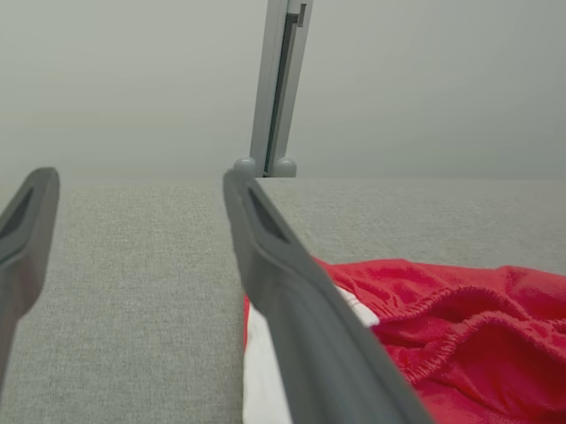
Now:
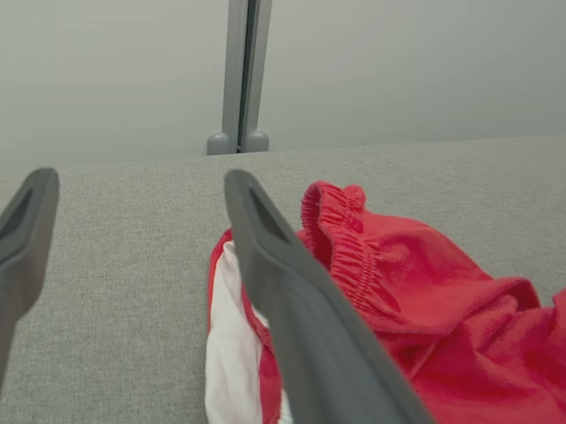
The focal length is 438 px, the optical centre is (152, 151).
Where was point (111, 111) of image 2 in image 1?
[141, 129]
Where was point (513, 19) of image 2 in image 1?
[553, 61]
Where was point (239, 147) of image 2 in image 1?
[266, 172]
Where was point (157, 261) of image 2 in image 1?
[188, 277]
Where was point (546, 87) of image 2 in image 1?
out of view
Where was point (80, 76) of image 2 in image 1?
[113, 93]
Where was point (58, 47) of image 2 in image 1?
[94, 63]
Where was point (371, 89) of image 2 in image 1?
[404, 123]
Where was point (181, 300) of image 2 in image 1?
[213, 317]
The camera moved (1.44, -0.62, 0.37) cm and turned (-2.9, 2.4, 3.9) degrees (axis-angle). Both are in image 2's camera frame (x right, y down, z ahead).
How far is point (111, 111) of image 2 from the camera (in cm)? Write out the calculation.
In image 1: (141, 129)
Lens distortion: small
With the camera's turn undone = (141, 129) rotated by (2.9, -2.4, -3.9) degrees = (120, 108)
Parallax in x = 120 - 111 = 9 px, too small to triangulate
Estimated depth: about 74.8 cm
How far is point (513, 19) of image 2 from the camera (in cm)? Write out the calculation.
In image 1: (553, 61)
Lens distortion: too large to triangulate
Estimated depth: about 69.6 cm
